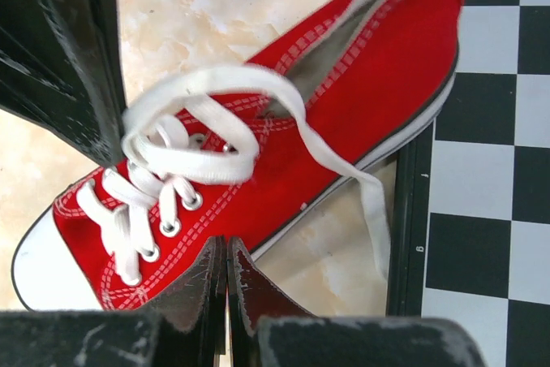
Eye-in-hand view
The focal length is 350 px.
Query: To tow the white shoelace @ column 162, row 152 further from the centre of the photo, which side of it should the rope be tied to, left or right?
A. right
B. left
Result: B
Query: If sunlight bounced off a mirror at the red canvas shoe @ column 341, row 115 and landed on the white shoelace @ column 162, row 152, which way in the frame would the reflected light travel, left or right?
A. left
B. right
Result: A
